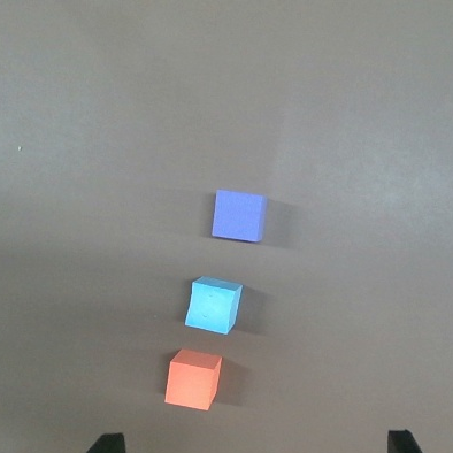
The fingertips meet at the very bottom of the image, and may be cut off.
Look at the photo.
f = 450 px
gripper pushed 200 mm where it points... still short of the blue block located at <216, 298>? Reply YES or NO.
YES

Do we move right or left to line up with the blue block located at <216, 298>?
left

